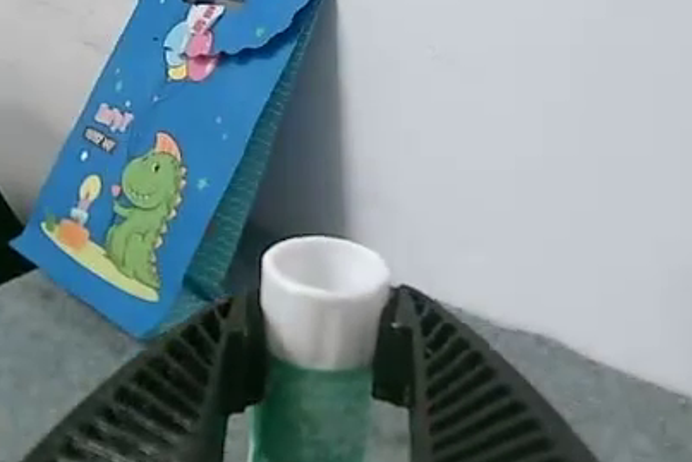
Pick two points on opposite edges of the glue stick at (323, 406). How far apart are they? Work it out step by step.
Physical span ~ 1.8 cm
Opposite edges: (262, 401), (370, 410)
Span in pixels = sqrt((370 - 262)**2 + (410 - 401)**2) = 108 px
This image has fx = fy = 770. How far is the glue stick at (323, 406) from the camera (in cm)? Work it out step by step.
Depth = focal length * physical span / span in pixels = 770 * 1.8 / 108 = 12.8 cm
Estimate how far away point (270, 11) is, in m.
0.535
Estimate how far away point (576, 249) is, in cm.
46.2
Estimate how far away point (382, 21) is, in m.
0.512
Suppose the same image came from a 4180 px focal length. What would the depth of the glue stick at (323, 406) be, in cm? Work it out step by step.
Depth = focal length * physical span / span in pixels = 4180 * 1.8 / 108 = 69.7 cm
